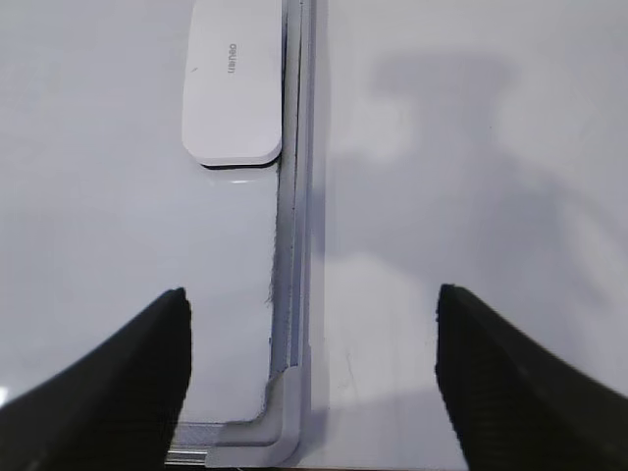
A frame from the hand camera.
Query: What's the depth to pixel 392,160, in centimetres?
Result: The camera is 32.5 cm from pixel 392,160.
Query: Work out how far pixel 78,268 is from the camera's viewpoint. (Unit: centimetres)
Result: 29.8 cm.
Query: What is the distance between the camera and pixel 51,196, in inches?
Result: Pixel 51,196 sits about 12.5 in away.
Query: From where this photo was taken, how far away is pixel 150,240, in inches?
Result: About 12.0 in from the camera.
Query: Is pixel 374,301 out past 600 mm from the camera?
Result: nope
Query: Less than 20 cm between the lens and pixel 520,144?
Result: nope
